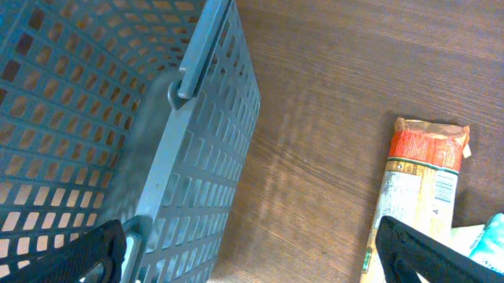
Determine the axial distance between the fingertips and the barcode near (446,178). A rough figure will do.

About 20 centimetres

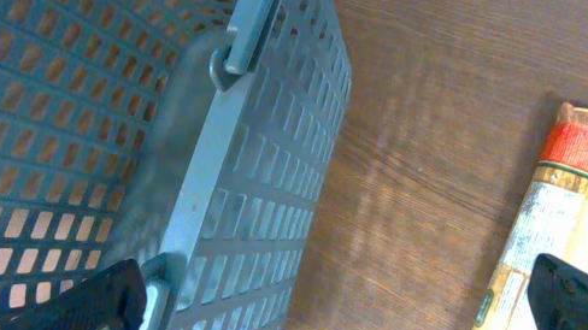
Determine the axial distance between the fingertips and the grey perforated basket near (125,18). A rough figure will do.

About 34 centimetres

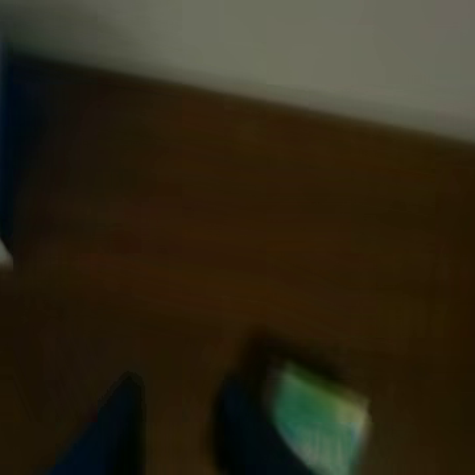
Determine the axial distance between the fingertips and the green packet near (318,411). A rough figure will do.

About 11 centimetres

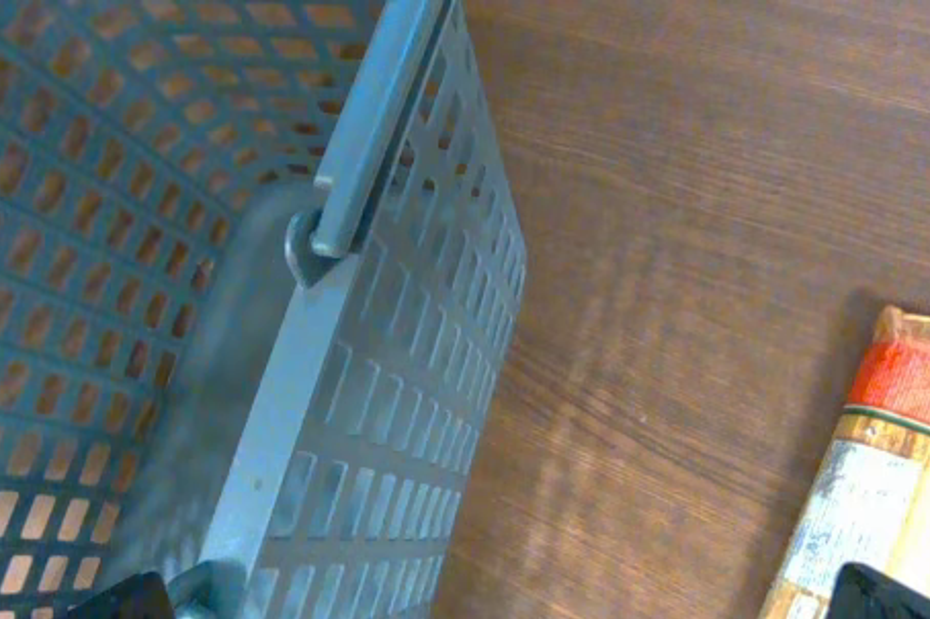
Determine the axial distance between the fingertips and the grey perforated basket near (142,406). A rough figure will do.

About 32 centimetres

